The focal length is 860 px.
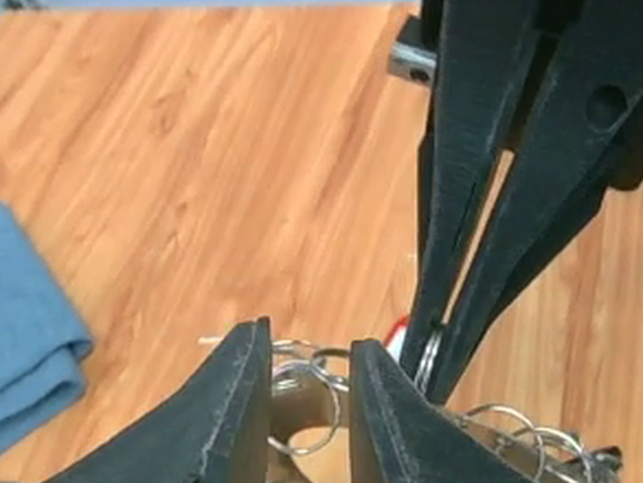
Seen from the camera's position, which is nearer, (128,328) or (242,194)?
(128,328)

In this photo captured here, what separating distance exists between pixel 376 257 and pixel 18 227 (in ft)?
0.939

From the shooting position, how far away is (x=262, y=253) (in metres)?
0.614

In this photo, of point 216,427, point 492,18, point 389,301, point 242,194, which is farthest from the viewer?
point 242,194

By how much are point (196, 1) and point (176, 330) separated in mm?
464

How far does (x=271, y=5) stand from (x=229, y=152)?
20.3 cm

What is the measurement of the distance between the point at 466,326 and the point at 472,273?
0.49 inches

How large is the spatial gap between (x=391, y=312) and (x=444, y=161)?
14.54 inches

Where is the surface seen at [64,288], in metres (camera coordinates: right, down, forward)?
(-0.191, 0.035, 0.633)

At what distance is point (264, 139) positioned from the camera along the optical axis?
27.36 inches

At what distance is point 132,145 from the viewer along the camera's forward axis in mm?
727

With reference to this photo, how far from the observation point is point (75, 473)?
0.084 m

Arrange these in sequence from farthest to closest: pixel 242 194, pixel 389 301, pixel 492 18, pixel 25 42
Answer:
pixel 25 42 → pixel 242 194 → pixel 389 301 → pixel 492 18

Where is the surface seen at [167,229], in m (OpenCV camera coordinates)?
(-0.117, -0.009, 0.651)

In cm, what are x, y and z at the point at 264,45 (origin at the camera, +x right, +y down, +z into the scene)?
(-5.2, -17.9, 78.3)

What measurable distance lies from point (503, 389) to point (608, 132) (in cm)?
34.5

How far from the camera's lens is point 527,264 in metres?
0.218

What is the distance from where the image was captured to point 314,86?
72.8 cm

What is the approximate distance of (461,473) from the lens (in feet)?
0.277

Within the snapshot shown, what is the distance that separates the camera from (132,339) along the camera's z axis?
23.11 inches

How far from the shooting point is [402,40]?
0.245 metres

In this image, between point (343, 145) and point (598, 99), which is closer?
point (598, 99)
